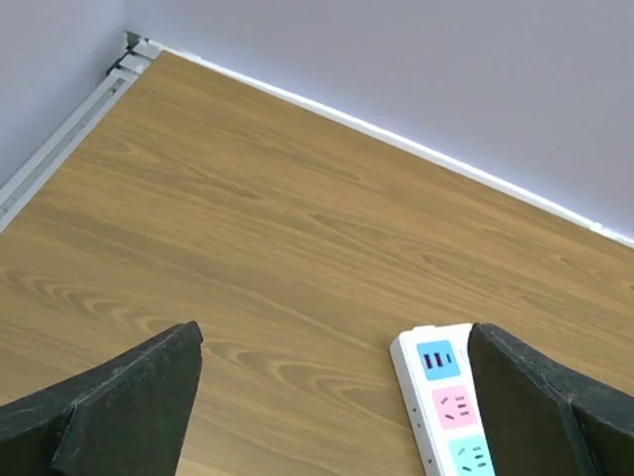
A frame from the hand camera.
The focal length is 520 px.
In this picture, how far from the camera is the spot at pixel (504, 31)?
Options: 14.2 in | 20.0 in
20.0 in
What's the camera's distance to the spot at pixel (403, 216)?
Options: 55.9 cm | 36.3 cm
55.9 cm
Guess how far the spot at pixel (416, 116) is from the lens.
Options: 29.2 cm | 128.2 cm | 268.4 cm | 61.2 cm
61.2 cm
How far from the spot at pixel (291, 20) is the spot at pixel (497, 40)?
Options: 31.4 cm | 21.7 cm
21.7 cm
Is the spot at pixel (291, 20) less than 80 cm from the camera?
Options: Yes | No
Yes
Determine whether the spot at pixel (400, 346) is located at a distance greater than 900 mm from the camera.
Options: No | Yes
No
